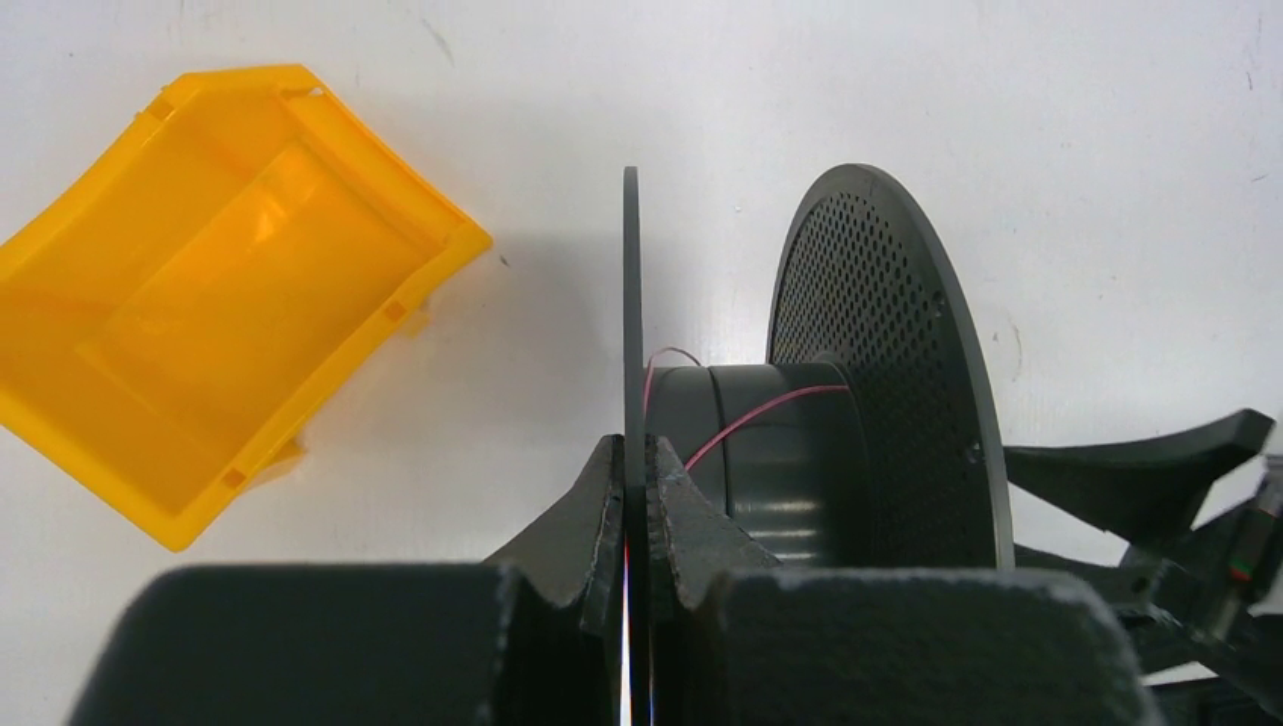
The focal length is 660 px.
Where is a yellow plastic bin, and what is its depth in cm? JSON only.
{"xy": [242, 248], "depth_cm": 31.9}
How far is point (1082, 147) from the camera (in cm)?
42.1
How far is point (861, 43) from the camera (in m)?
0.389
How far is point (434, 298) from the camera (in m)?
0.337
